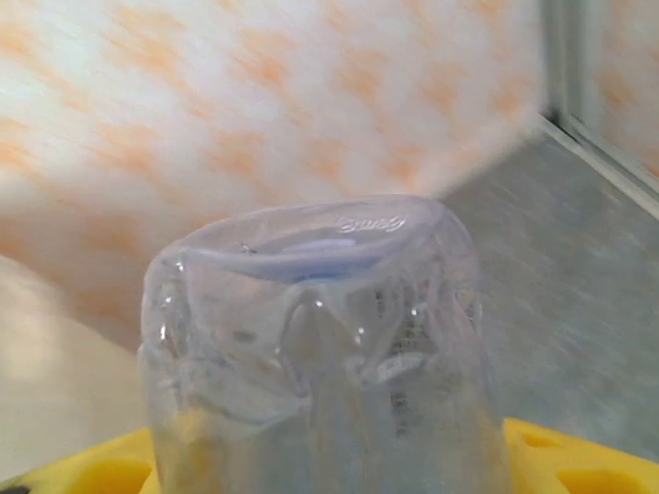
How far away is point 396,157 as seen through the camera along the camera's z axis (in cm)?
54.6

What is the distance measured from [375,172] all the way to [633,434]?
35.0 cm

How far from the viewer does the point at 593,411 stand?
1.201 ft

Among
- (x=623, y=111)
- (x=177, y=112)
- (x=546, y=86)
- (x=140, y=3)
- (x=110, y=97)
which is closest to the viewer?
(x=140, y=3)

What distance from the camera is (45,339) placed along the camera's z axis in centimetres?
26.6

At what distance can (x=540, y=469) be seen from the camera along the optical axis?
0.218ft

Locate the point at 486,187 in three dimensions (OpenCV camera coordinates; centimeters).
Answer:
(17.3, -6.6, 52.8)

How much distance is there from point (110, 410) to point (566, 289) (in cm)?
37.4

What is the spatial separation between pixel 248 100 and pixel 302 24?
0.263 ft

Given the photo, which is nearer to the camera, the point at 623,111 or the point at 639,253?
the point at 639,253

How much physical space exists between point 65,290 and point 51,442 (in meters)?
0.314

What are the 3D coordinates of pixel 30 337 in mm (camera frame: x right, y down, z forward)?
(-153, 47, 258)

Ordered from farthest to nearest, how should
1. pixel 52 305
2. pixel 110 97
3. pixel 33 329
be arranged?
1. pixel 110 97
2. pixel 52 305
3. pixel 33 329

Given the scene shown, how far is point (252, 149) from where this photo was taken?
0.476m

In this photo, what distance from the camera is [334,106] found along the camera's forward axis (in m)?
0.476

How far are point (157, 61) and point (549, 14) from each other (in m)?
0.373

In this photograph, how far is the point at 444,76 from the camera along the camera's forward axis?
0.496 meters

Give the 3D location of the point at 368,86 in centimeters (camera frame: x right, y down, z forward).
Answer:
(3.8, -15.6, 47.4)

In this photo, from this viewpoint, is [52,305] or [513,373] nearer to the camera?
[52,305]

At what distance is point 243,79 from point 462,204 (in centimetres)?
26.2

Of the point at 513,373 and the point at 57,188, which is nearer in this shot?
the point at 513,373

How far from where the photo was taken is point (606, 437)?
1.159 ft

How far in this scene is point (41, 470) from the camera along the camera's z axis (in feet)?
0.231
